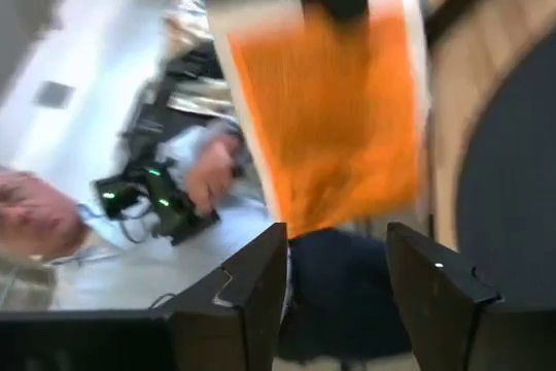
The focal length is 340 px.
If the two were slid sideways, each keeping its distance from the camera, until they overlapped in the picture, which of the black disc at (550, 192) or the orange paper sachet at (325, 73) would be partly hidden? the black disc
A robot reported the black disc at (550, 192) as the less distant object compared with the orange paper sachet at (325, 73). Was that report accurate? no
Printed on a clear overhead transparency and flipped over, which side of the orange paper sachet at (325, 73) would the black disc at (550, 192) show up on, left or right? left
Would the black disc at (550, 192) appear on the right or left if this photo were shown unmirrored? right
